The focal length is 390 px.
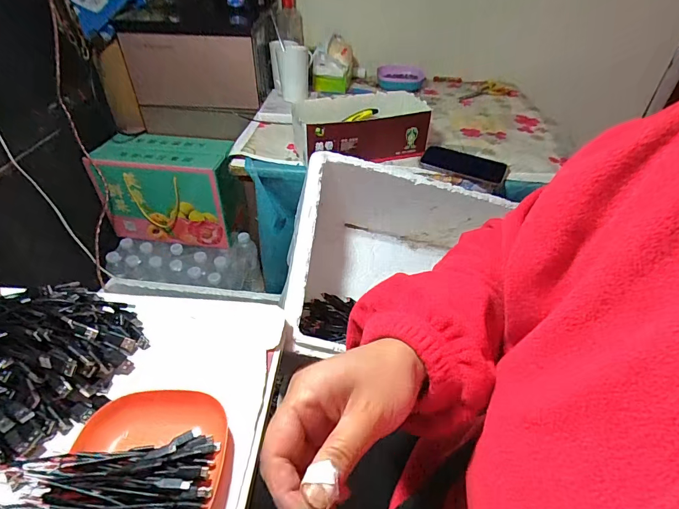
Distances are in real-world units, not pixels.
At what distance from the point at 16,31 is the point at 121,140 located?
28.0 centimetres

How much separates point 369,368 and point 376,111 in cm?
68.3

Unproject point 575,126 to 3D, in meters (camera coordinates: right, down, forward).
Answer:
(0.563, -0.306, 0.934)

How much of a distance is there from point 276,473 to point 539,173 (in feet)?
2.469

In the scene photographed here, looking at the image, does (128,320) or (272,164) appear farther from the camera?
(272,164)

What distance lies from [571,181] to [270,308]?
0.379 m

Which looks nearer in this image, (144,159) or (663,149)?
(663,149)

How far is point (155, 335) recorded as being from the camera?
485 millimetres

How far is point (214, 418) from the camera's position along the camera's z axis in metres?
0.391

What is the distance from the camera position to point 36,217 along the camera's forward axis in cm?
75.7

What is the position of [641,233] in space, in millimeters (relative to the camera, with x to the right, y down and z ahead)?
(156, -11, 202)

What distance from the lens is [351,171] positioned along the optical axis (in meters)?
0.686

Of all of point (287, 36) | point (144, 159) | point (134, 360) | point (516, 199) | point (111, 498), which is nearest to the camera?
point (111, 498)

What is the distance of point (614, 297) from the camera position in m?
0.209

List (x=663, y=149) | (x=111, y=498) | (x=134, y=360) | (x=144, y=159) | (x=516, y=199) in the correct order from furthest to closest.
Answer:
(x=144, y=159), (x=516, y=199), (x=134, y=360), (x=111, y=498), (x=663, y=149)

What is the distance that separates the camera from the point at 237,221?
3.450 feet

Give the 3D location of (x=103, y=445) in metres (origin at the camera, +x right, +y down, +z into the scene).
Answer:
(-0.225, 0.183, 0.374)

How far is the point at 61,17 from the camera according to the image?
81.7cm

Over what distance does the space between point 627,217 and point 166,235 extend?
1.030m

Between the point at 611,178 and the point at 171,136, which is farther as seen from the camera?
the point at 171,136

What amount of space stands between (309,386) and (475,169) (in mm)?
646

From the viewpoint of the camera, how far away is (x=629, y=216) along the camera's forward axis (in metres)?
0.216

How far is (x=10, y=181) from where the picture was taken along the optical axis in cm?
71.1
